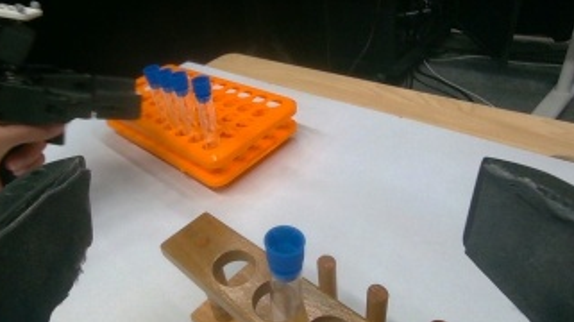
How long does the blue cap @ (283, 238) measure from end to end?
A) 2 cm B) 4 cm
A
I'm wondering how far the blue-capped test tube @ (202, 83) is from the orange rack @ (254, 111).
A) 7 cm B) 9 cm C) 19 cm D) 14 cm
B
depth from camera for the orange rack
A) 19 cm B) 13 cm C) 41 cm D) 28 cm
C
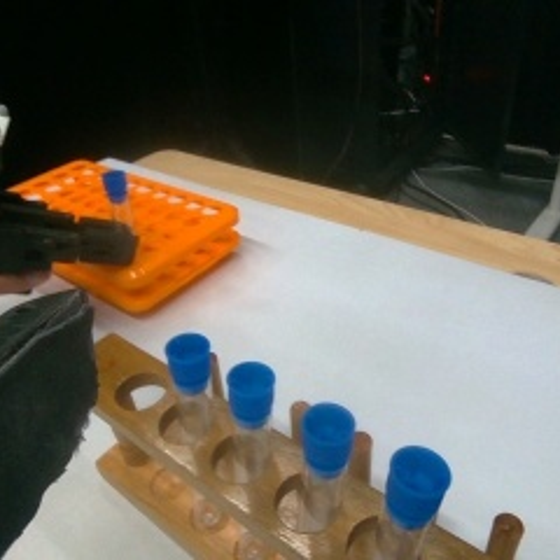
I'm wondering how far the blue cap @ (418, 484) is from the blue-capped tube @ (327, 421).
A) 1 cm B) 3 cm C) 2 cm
B
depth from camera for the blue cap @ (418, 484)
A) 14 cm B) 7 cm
A
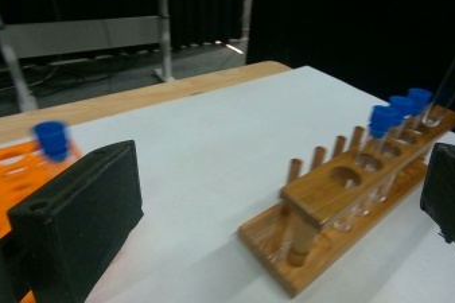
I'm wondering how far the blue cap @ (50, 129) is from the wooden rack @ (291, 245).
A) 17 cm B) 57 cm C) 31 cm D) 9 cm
A
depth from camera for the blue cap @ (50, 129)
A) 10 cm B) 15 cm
B
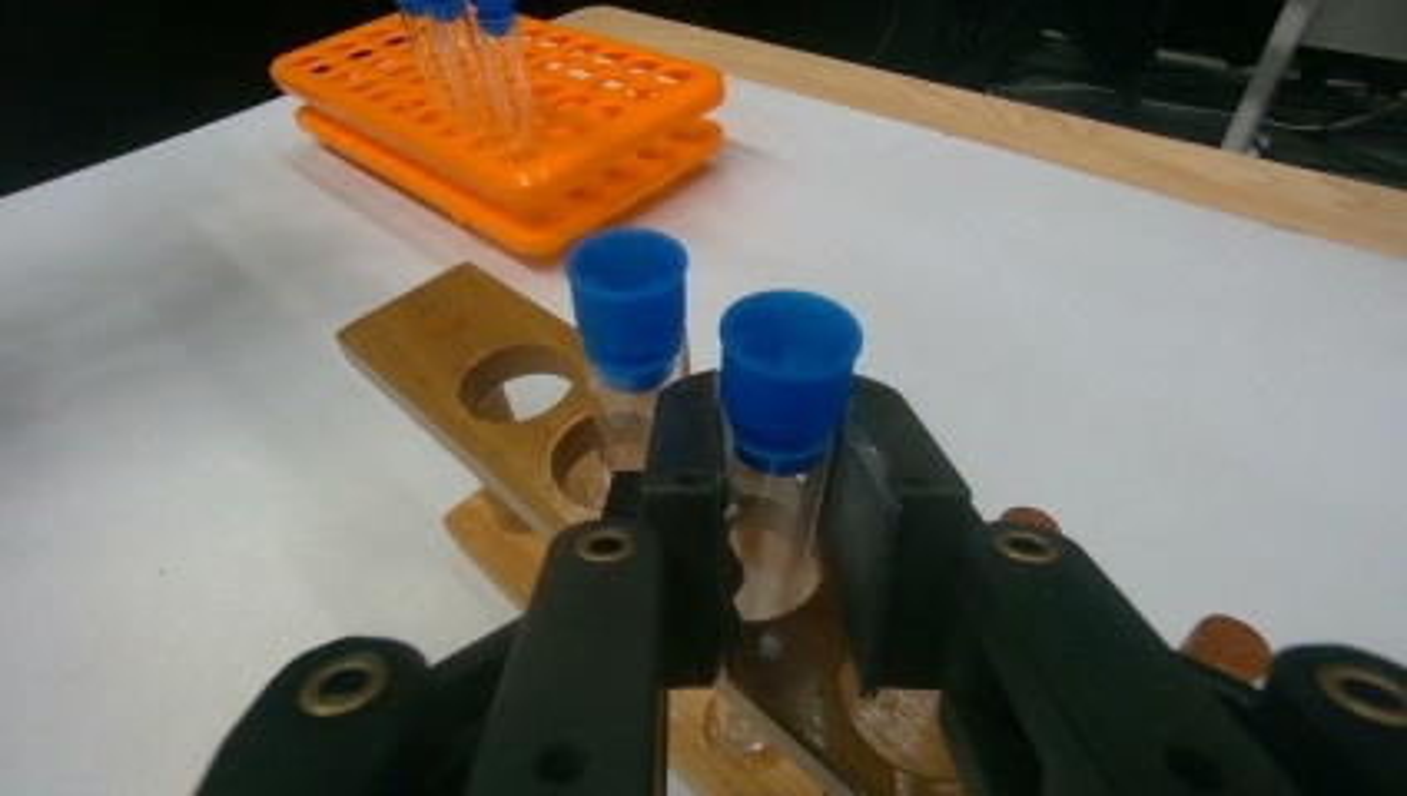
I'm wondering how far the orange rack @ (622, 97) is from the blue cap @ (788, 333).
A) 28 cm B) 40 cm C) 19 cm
A
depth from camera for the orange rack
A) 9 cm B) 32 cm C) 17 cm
B
